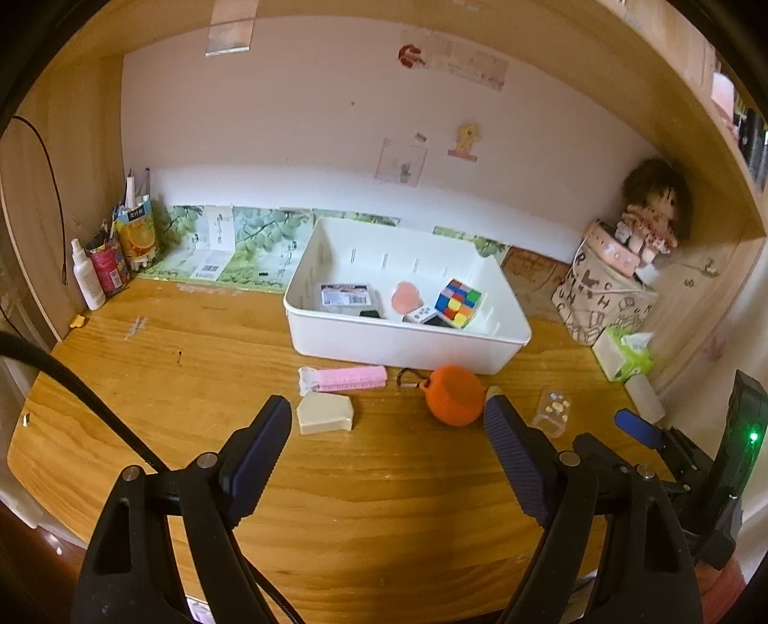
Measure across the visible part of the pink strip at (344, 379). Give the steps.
Real size ≈ 10.1 cm
Edge pixels: (299, 381), (387, 378)
Size in the image = √((387 - 299)² + (381 - 378)²) = 88 px
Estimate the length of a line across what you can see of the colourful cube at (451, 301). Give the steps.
Real size ≈ 5.8 cm
Edge pixels: (439, 295), (474, 313)
Size in the image = √((474 - 439)² + (313 - 295)²) = 39 px
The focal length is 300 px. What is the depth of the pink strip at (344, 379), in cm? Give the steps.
Depth = focal length × real size / size in the image = 300 × 10.1 / 88 = 34.4 cm
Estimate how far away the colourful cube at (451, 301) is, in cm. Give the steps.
Depth = focal length × real size / size in the image = 300 × 5.8 / 39 = 44.6 cm
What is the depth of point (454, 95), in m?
0.332
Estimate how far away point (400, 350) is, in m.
0.350
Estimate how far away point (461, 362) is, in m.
0.370
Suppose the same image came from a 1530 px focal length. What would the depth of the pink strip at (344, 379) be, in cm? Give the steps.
Depth = focal length × real size / size in the image = 1530 × 10.1 / 88 = 175.6 cm
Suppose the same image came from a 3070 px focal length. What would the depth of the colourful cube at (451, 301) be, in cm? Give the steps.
Depth = focal length × real size / size in the image = 3070 × 5.8 / 39 = 456.6 cm
